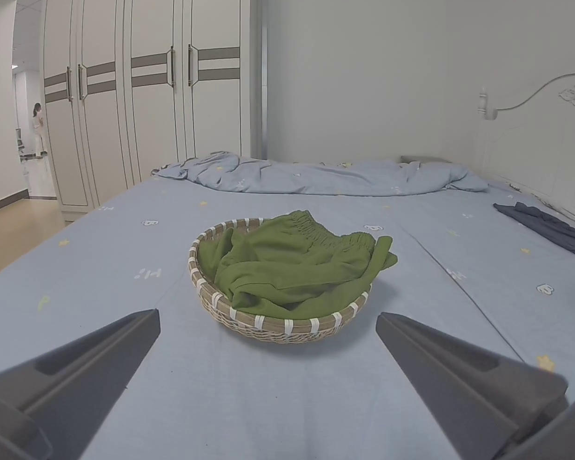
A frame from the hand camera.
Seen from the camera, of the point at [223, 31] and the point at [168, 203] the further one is the point at [223, 31].
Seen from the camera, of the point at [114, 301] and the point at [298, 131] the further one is the point at [298, 131].
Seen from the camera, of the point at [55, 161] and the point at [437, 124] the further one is the point at [437, 124].
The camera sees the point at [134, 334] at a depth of 76 mm.
